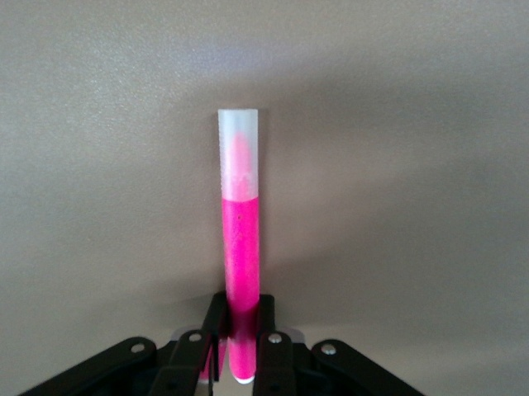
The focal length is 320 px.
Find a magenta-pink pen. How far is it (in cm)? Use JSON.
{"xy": [237, 124], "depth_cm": 11.7}
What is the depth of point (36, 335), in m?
0.166
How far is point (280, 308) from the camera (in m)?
0.158
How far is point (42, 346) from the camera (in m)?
0.169
